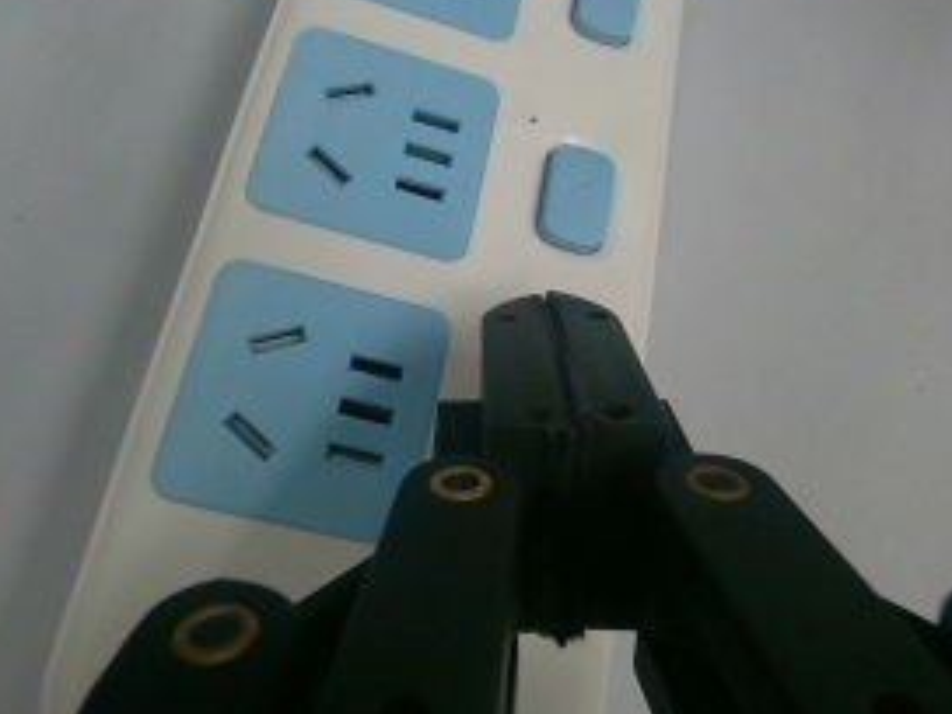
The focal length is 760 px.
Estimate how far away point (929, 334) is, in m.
0.172
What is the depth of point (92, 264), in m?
0.134
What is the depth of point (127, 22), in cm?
15.0
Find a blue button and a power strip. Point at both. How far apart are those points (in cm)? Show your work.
Blue button: at (579, 194), depth ≈ 12.5 cm
Power strip: at (439, 183), depth ≈ 12.1 cm
Gap in the image plane ≈ 2.3 cm
Depth gap = 12.5 - 12.1 = 0.4 cm
Total distance = √(gap in the image plane² + depth gap²) = √(2.3² + 0.4²) = 2.3 cm
